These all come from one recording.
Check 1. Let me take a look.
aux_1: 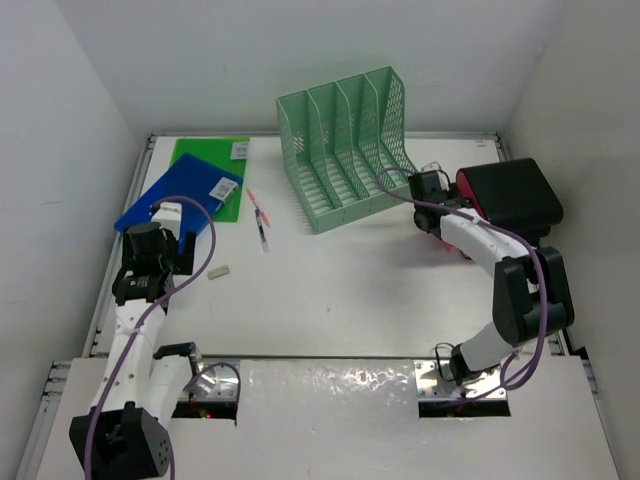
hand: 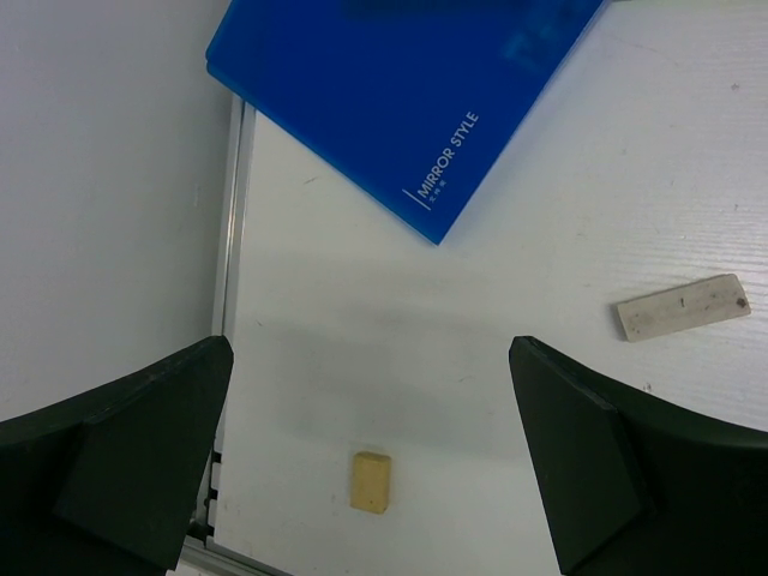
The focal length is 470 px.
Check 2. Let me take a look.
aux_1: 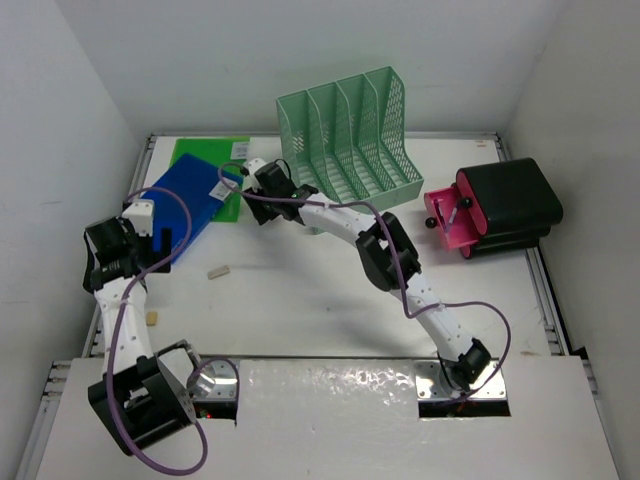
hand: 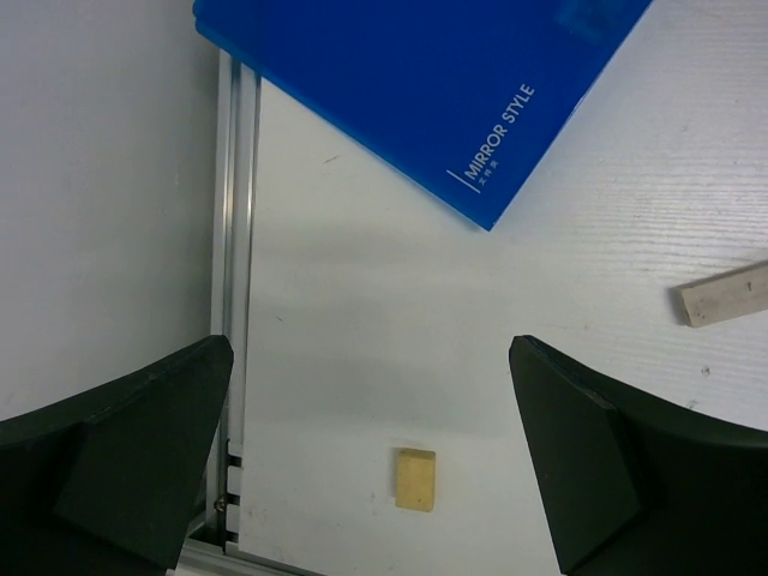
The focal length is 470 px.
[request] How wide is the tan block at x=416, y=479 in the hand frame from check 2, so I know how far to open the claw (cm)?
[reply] roughly 2.1 cm
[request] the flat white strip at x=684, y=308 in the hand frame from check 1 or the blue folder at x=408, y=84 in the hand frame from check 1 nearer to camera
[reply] the flat white strip
